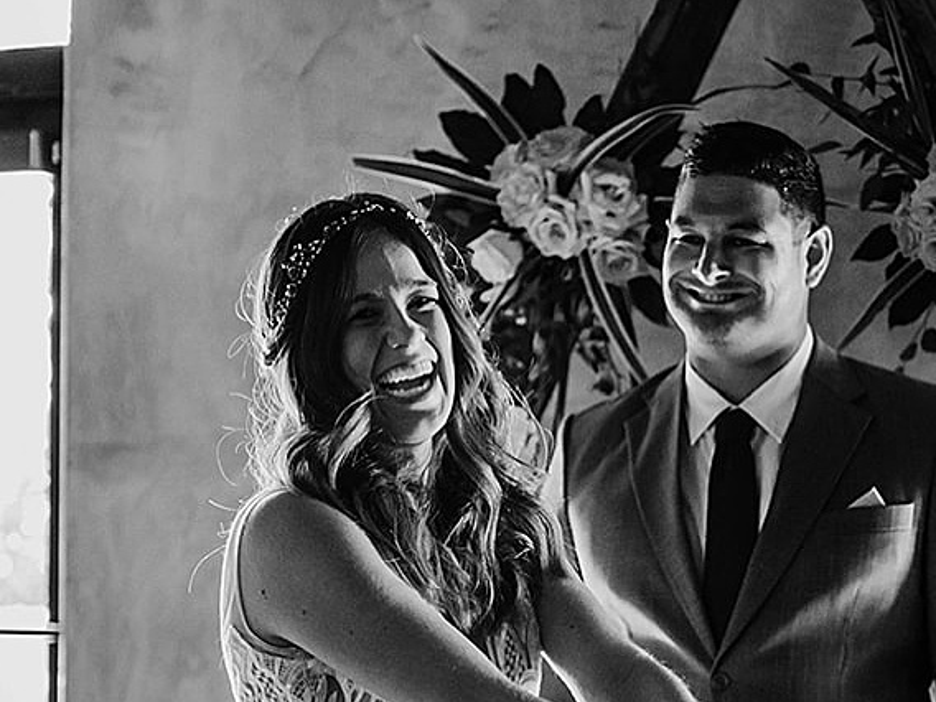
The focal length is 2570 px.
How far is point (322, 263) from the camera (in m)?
2.23
